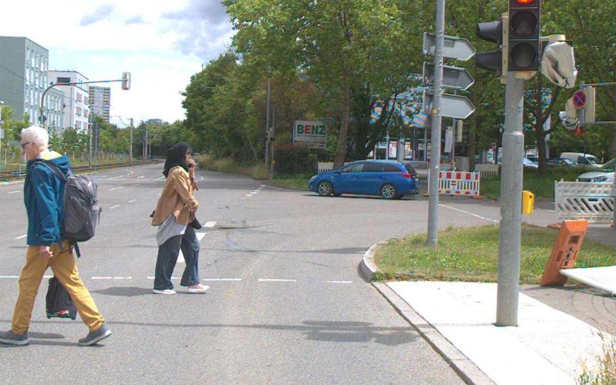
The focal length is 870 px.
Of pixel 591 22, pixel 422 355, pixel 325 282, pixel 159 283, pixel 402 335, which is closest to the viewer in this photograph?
pixel 422 355

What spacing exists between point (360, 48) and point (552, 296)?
3248 cm

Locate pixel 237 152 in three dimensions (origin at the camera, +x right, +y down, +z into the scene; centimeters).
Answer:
(-635, -346, 7817)

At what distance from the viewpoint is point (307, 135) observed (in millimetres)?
55280

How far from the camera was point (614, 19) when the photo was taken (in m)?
31.8

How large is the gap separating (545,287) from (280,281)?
326 cm

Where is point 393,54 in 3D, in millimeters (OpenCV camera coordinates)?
(4241, -6546, 43199)

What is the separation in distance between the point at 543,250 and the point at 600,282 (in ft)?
11.9

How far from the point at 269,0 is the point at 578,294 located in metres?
32.4

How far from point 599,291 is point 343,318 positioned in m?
3.71

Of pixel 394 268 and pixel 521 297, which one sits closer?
pixel 521 297

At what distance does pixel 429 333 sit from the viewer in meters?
7.80

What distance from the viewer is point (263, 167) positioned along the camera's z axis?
60374 mm

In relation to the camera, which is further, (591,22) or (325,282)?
(591,22)

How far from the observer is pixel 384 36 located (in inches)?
1544

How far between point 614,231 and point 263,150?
1738 inches

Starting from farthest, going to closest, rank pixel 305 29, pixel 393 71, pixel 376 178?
pixel 305 29, pixel 393 71, pixel 376 178

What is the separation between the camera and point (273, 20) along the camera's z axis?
4183 cm

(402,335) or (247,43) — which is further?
(247,43)

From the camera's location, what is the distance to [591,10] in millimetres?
37599

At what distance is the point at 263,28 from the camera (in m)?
41.0

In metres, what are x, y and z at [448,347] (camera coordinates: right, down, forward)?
(1.15, 1.21, 7.22)

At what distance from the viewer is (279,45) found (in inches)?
1678
